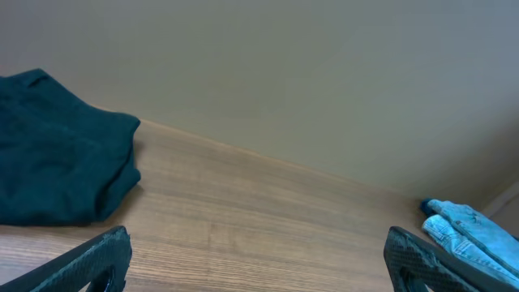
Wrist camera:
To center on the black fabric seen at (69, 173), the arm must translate left.
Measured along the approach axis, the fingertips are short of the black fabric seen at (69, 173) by 19.7 centimetres.
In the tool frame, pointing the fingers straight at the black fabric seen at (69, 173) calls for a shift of 23.0 centimetres left and 9.7 centimetres down.
